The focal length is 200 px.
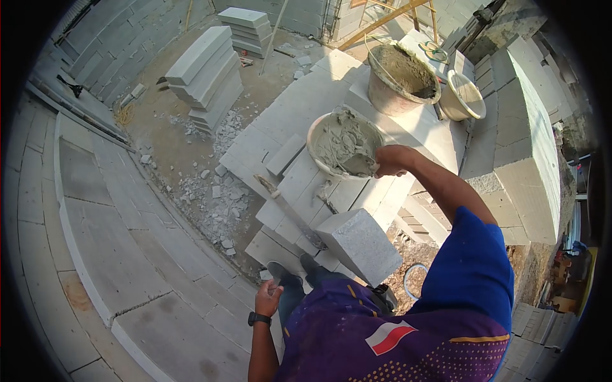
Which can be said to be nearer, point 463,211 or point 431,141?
point 463,211

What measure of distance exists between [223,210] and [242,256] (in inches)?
16.42

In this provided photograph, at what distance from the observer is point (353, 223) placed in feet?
1.380

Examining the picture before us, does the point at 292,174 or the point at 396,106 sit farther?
the point at 292,174

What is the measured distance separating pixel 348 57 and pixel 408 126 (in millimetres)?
1508

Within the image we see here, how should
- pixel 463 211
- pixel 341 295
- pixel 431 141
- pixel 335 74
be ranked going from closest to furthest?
pixel 463 211 < pixel 341 295 < pixel 431 141 < pixel 335 74

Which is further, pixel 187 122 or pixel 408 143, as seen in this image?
pixel 187 122

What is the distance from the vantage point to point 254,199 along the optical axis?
5.202 ft

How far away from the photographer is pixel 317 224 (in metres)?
0.794

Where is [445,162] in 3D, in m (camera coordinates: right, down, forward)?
(0.588, -0.139, 0.669)

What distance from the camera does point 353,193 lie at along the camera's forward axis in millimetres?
831

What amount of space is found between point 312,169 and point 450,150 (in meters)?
0.636

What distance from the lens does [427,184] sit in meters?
0.329

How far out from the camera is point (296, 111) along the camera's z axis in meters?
1.534

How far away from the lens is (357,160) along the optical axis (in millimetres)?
606

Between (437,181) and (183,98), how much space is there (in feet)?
5.180

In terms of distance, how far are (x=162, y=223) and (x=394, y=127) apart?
1.475 metres

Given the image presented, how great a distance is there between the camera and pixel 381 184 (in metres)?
0.833

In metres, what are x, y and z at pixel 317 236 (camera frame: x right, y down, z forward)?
(0.046, 0.171, 0.792)

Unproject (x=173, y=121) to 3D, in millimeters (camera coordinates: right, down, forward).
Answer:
(-1421, -789, 1639)

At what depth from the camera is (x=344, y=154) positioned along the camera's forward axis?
2.400ft

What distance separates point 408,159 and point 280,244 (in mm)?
1138

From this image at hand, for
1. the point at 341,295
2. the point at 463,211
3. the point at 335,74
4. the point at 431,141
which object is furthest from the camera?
the point at 335,74
